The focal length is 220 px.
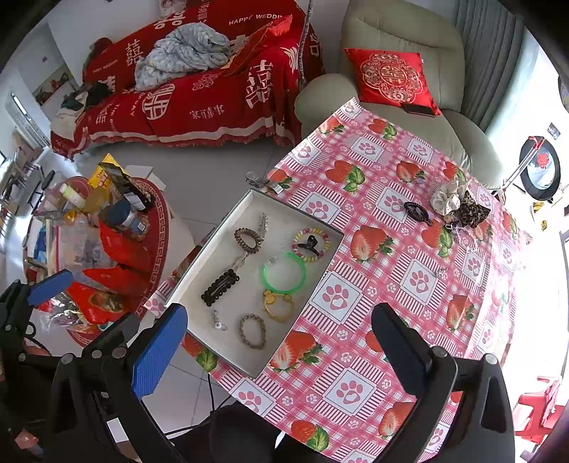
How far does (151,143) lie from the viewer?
4.184 feet

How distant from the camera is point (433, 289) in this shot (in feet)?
1.153

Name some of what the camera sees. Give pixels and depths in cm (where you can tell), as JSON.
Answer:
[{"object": "pink strawberry-and-paw-print tablecloth", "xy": [409, 249], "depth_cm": 38.9}, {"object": "green bangle", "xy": [283, 273]}, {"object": "cream scrunchie", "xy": [446, 197], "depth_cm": 39.6}, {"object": "leopard-print scrunchie", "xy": [471, 211]}, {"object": "multicoloured bead bracelet", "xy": [310, 244]}, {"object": "black beaded hair clip", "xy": [219, 287], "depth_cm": 38.2}]

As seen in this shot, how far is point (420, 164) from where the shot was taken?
1.555ft

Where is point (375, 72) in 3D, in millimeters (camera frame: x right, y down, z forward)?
(452, -793, 714)

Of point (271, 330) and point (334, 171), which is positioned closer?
point (271, 330)

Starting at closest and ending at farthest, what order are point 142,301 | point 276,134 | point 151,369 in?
point 151,369 < point 142,301 < point 276,134

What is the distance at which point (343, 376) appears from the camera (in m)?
0.314

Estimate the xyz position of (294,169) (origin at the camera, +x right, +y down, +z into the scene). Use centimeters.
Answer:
(3.6, -17.3, 49.4)

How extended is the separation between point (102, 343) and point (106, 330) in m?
0.011

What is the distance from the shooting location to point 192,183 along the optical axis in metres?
1.199

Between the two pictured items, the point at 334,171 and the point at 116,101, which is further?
the point at 116,101

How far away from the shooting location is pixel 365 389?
0.298 m

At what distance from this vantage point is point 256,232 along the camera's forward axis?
0.427 metres

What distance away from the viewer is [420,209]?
41.1 cm

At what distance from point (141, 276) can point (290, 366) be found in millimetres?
526

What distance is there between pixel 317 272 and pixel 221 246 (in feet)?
0.630

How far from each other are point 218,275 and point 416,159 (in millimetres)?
579
